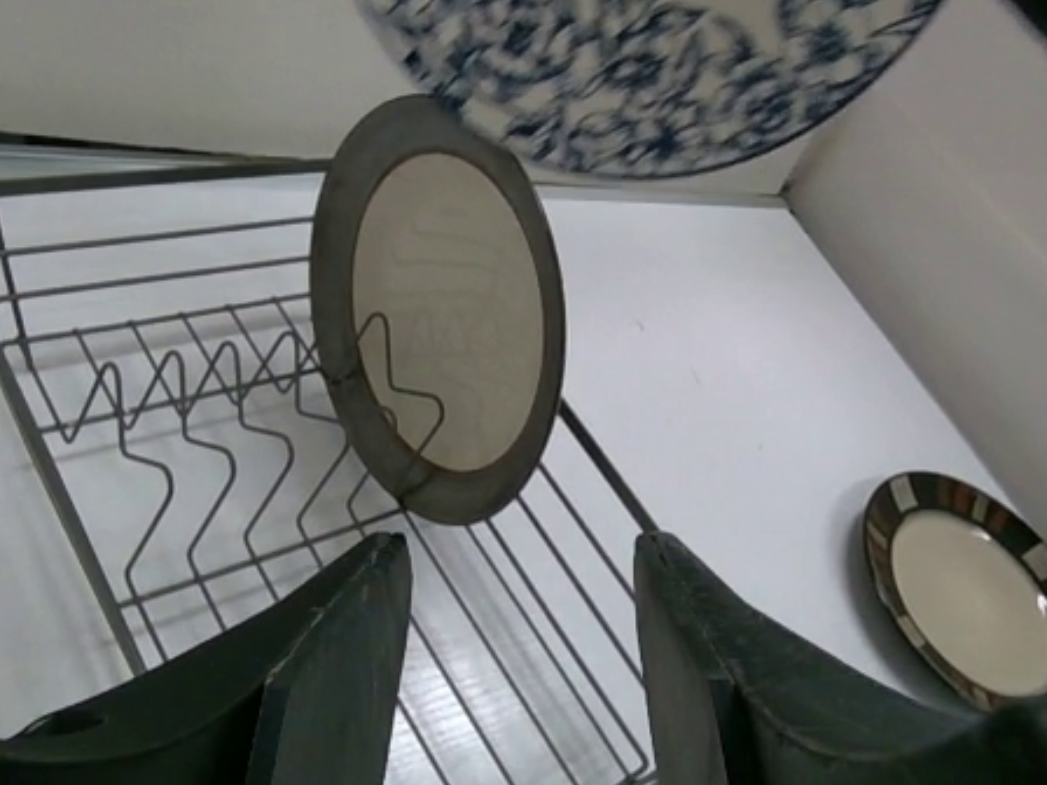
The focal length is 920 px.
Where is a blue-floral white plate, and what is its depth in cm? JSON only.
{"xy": [653, 24], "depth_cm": 28.3}
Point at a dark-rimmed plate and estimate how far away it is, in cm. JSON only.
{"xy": [971, 585], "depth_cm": 71.0}
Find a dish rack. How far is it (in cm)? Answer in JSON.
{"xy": [134, 295], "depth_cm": 56.1}
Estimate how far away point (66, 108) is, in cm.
61.8
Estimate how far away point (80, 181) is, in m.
0.462
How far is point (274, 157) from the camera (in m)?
0.718
